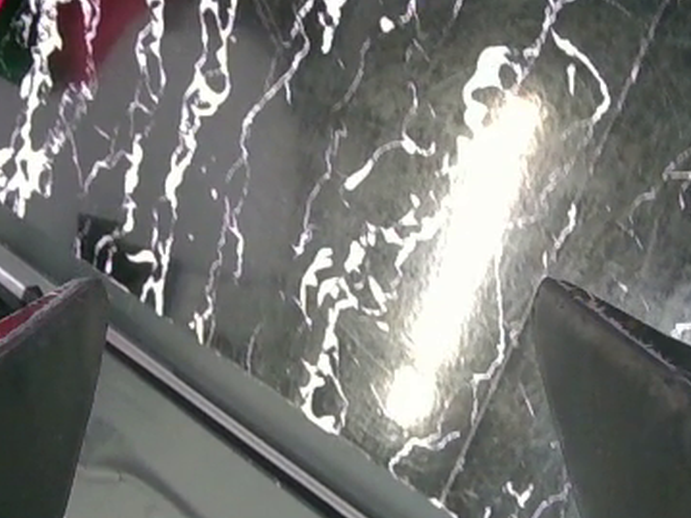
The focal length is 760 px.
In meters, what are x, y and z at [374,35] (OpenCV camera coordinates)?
(0.014, -0.105, 0.350)

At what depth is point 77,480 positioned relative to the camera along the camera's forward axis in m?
0.483

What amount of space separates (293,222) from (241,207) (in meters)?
0.035

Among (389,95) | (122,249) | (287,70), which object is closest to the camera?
(389,95)

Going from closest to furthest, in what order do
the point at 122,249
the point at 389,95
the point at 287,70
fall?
1. the point at 389,95
2. the point at 287,70
3. the point at 122,249

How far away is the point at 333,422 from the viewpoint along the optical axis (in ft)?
1.260

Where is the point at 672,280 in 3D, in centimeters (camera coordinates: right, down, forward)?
(12.6, 0.8, 29.4)

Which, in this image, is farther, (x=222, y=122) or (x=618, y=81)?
(x=222, y=122)

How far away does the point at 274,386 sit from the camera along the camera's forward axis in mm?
401

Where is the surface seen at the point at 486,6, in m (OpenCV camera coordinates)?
(0.061, -0.109, 0.320)

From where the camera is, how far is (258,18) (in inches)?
15.07

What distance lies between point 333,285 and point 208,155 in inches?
4.09

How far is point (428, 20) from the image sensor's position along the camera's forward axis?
13.18 inches

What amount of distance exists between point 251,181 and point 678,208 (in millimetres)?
207

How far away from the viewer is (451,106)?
0.334 metres

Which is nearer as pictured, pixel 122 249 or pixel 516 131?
pixel 516 131

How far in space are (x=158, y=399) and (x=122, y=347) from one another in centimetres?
4.3

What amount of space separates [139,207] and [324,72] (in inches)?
5.79

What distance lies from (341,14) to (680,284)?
7.61 inches

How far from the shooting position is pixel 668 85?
0.941 feet

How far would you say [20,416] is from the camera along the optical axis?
0.362ft

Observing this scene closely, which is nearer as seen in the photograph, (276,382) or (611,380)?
(611,380)

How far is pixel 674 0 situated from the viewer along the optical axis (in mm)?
282
